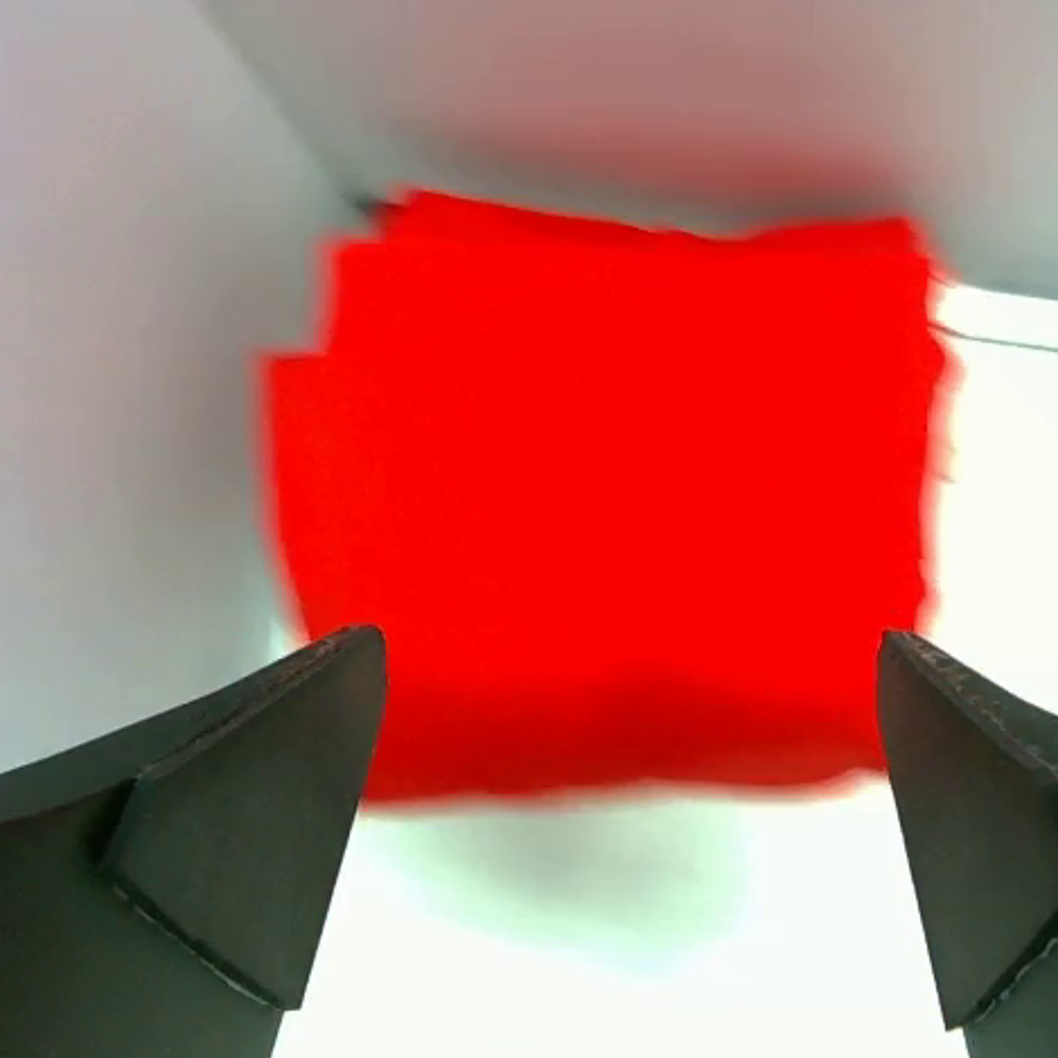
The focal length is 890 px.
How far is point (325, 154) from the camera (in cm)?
38.8
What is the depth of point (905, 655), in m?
0.132
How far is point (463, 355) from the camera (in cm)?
33.7
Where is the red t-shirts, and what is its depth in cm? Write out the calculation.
Pixel: (607, 486)
Edge pixels: (265, 498), (930, 498)
Span in pixels = 930 − 265 = 665 px
Real span ≈ 24.9 cm
Distance from the camera = focal length × real span ÷ span in pixels = 890 × 24.9 ÷ 665 = 33.3 cm
